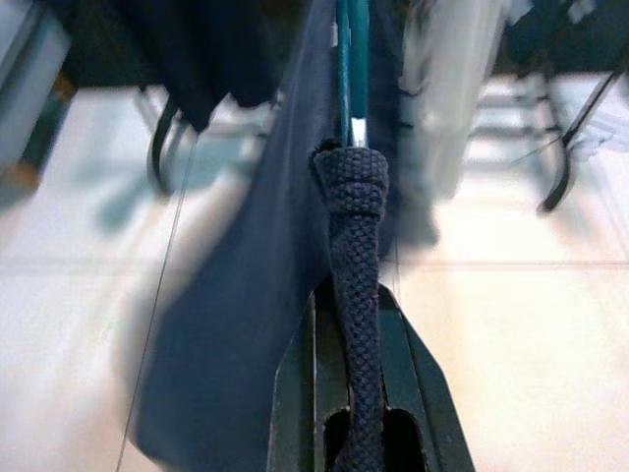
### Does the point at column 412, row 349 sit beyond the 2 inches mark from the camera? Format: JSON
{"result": true}

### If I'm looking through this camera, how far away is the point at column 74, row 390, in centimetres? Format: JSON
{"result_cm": 81.4}

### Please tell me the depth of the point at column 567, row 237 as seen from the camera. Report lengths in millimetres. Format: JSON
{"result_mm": 940}

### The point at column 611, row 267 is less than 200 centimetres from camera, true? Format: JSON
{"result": true}

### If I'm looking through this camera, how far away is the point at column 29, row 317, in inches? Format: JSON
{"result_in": 34.4}

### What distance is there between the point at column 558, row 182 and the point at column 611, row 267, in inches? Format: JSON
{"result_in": 8.9}

